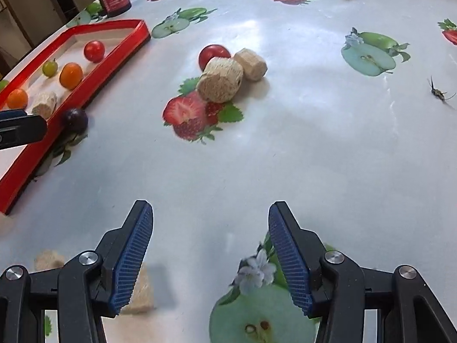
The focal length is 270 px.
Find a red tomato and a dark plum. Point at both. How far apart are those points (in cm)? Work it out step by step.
Red tomato: pixel (213, 55), depth ≈ 23.4 cm
Dark plum: pixel (74, 120), depth ≈ 24.2 cm
Gap in the image plane ≈ 15.0 cm
Depth gap = 24.2 - 23.4 = 0.8 cm
Total distance = √(gap in the image plane² + depth gap²) = √(15.0² + 0.8²) = 15.0 cm
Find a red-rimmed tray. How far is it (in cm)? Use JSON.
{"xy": [120, 57], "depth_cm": 30.4}
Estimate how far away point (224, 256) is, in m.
0.149
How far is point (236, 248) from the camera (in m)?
0.151
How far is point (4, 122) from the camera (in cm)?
13.7
